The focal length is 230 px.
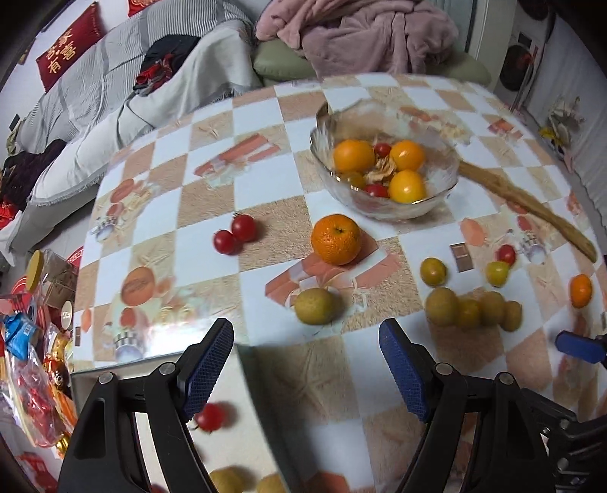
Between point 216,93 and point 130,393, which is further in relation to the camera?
point 216,93

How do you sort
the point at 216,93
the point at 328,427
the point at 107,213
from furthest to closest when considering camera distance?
the point at 216,93 > the point at 107,213 > the point at 328,427

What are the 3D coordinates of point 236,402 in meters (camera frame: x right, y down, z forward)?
(-0.050, 0.103, 0.140)

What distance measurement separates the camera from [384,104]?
0.595 ft

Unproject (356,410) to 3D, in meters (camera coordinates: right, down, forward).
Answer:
(0.035, 0.104, 0.133)

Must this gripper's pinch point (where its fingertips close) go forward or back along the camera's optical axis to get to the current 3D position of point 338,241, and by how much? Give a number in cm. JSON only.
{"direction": "forward", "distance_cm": 2.4}

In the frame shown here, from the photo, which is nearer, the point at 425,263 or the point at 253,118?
the point at 425,263

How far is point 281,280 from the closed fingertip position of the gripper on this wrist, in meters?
0.05

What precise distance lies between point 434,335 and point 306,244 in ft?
0.40

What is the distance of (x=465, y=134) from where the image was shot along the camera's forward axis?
0.23 metres

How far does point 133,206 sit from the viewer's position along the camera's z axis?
235 millimetres

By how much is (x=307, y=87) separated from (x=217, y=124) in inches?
5.59

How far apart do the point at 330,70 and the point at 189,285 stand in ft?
2.41

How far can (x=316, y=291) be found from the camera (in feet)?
0.49

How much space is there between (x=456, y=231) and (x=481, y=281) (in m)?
0.05

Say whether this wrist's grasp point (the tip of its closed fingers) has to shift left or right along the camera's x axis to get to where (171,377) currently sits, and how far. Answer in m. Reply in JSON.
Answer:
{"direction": "left", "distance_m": 0.050}

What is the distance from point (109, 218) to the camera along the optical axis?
0.23m

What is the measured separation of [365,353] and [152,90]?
1131mm

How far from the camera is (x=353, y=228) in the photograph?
158 mm

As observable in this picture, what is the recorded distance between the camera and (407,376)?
0.08 metres

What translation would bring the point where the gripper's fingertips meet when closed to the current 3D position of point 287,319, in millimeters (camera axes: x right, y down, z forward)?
(-13, 9, 34)

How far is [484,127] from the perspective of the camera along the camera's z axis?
0.780 ft

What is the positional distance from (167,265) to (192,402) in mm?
160

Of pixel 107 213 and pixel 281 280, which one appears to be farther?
pixel 107 213

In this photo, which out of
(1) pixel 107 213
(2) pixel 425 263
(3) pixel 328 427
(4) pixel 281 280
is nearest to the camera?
(3) pixel 328 427

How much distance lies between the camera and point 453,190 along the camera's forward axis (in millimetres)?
196

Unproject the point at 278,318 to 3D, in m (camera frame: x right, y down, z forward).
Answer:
(-0.020, 0.043, 0.165)
